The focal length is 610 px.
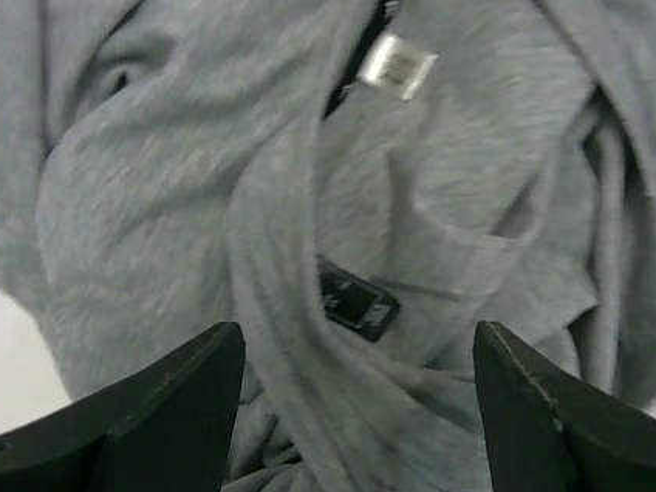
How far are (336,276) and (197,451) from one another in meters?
0.076

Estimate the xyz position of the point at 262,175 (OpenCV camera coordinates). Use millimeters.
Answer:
(-18, -19, 171)

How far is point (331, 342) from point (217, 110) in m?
0.077

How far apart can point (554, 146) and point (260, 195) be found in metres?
0.085

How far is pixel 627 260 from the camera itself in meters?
0.186

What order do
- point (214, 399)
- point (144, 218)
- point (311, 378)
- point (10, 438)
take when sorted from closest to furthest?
point (10, 438) → point (214, 399) → point (311, 378) → point (144, 218)

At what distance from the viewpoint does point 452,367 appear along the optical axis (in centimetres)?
16.6

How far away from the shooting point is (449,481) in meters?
0.160

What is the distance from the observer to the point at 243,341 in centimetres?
15.8

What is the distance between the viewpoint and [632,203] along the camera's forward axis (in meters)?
0.186

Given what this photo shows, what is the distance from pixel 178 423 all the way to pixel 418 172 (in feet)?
0.310

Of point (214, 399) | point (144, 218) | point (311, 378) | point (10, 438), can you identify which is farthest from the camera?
point (144, 218)

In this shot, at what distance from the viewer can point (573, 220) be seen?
18.2cm

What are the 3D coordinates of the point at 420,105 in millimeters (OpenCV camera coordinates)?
(30, -45, 193)

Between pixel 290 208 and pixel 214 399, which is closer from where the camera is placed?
pixel 214 399

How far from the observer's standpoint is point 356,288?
178mm

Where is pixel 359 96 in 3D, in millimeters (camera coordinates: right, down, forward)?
(11, -49, 200)

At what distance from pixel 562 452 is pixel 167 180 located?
5.46 inches

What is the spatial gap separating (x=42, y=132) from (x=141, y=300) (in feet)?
0.198

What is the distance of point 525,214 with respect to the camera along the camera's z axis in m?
0.165

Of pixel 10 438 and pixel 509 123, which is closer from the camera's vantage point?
pixel 10 438

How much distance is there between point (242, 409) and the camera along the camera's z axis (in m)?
0.192
